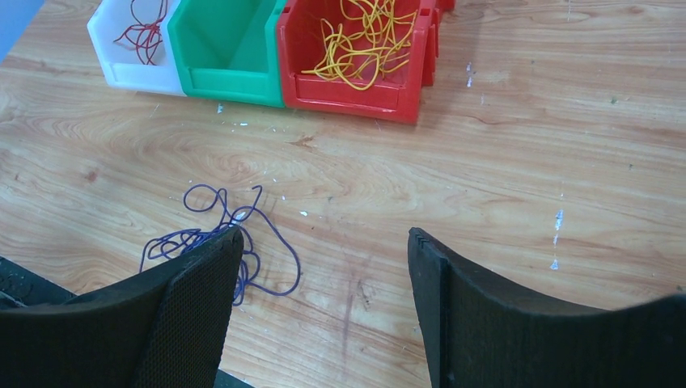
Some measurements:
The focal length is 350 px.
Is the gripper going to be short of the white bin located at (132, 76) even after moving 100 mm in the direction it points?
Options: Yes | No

Yes

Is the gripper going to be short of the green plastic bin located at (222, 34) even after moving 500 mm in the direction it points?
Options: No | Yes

No

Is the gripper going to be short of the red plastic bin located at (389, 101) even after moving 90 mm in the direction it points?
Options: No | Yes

Yes

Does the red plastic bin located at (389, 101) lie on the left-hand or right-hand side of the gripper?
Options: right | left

right

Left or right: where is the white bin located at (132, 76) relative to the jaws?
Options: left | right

left

